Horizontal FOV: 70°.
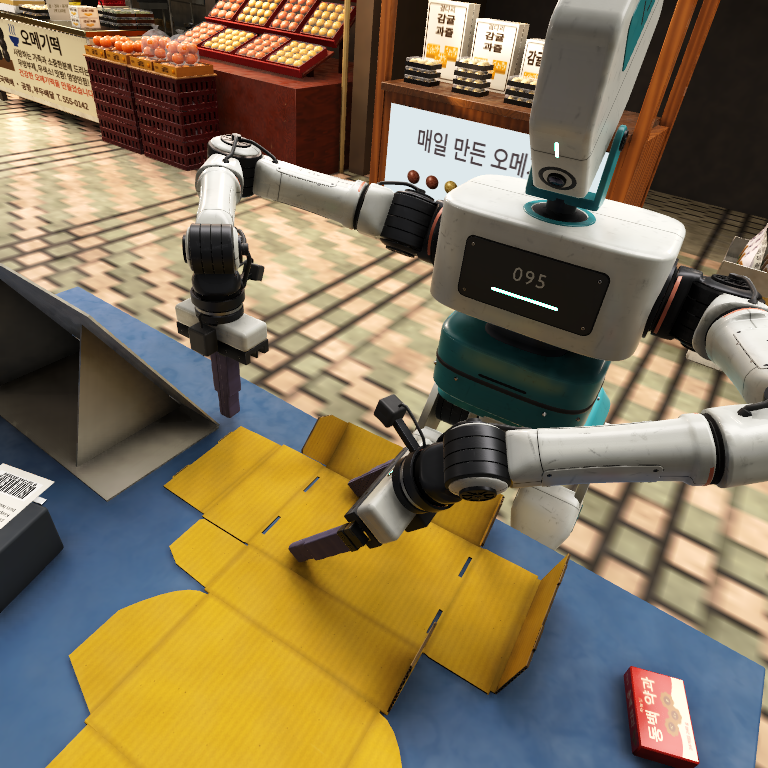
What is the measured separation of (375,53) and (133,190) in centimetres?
201.8

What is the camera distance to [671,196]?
15.836ft

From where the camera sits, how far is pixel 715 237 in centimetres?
407.1

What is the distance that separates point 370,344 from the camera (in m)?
2.502

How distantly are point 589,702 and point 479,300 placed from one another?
0.525m

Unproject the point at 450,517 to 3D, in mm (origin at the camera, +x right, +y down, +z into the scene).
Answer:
(89, 179, 731)

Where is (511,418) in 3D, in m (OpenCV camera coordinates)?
(0.212, 0.057, 0.908)

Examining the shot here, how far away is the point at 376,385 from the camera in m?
2.260

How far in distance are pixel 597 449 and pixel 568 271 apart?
1.079 ft

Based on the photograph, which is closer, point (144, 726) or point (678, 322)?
point (144, 726)

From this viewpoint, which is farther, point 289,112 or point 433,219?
point 289,112

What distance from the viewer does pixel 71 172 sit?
3974 mm

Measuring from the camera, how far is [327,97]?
4086 mm

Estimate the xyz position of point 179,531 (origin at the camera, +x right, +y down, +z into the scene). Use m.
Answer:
(-0.259, 0.187, 0.693)

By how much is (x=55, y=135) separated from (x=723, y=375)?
5.307m

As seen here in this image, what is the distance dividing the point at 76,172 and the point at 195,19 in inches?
303.31

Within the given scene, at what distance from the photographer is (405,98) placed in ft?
10.294

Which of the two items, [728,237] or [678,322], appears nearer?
[678,322]

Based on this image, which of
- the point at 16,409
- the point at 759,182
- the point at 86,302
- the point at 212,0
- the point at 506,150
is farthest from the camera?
the point at 212,0

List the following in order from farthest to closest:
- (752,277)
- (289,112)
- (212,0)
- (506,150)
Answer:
(212,0) → (289,112) → (506,150) → (752,277)

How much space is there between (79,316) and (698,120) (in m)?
5.307

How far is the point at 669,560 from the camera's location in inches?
66.24

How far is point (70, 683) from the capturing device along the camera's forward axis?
21.29 inches
